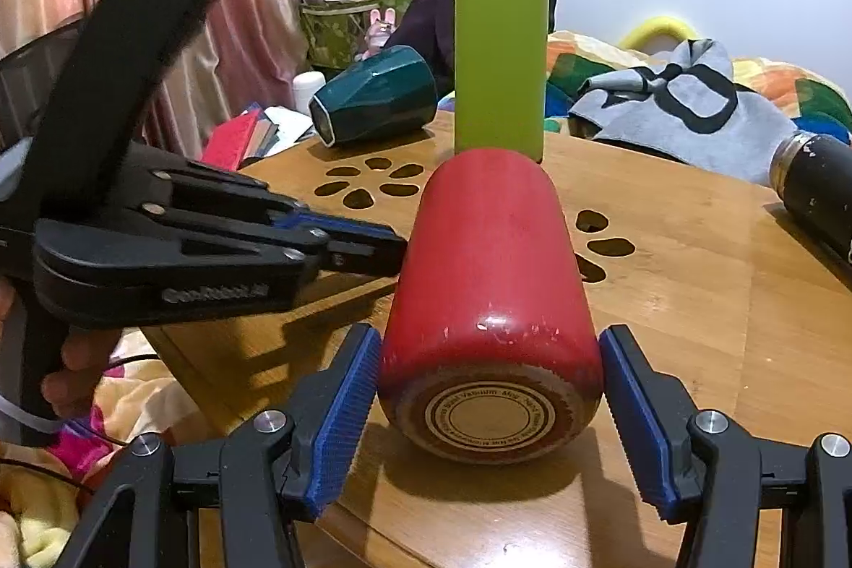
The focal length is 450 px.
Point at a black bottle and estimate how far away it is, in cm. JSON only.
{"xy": [829, 202], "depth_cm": 20.5}
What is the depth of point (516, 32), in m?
0.260
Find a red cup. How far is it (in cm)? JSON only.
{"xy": [493, 371], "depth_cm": 9.5}
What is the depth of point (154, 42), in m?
0.081
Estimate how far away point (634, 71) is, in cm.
59.9
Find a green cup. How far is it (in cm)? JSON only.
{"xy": [384, 95], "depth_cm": 32.5}
